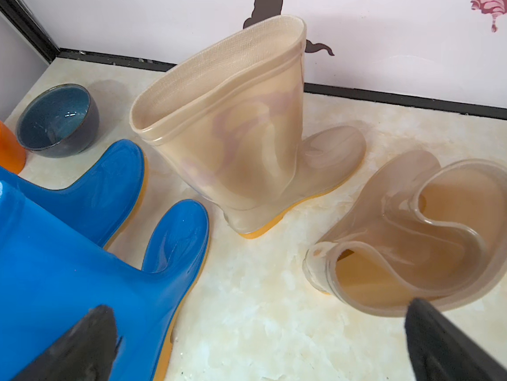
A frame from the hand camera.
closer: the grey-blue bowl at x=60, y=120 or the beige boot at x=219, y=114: the beige boot
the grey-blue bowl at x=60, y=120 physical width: 0.148 m
